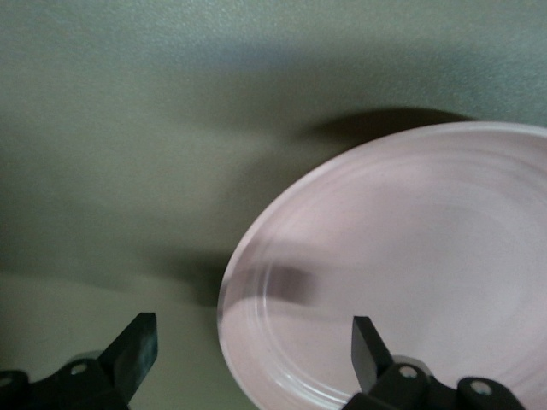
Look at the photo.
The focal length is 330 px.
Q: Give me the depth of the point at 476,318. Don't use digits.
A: one hundred seventy-seven millimetres
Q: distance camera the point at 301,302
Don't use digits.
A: one hundred seventy-nine millimetres
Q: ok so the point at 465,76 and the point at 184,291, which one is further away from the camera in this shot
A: the point at 184,291
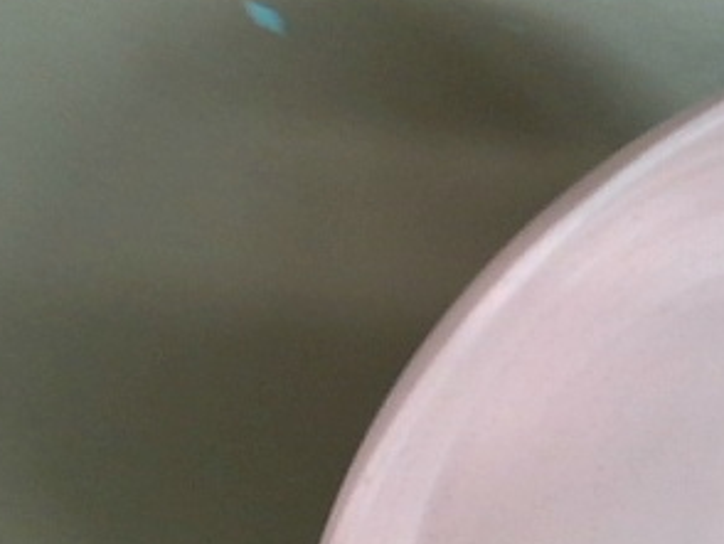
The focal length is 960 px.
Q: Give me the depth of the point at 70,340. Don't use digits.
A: two hundred sixty-five millimetres
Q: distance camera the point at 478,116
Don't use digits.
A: two hundred fifty-nine millimetres
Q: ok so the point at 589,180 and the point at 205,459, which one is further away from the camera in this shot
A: the point at 205,459
